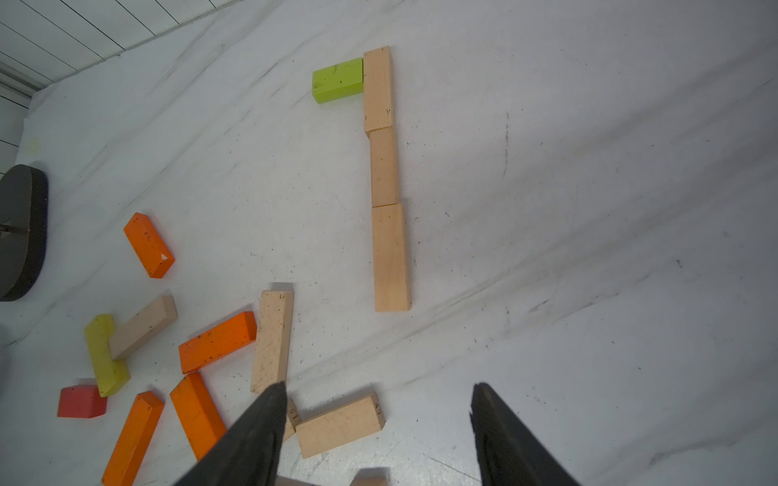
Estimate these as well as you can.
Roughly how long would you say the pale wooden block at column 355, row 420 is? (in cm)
around 7.7 cm
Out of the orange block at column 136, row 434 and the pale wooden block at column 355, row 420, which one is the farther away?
the orange block
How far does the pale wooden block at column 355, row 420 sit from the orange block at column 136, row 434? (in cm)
around 24.8 cm
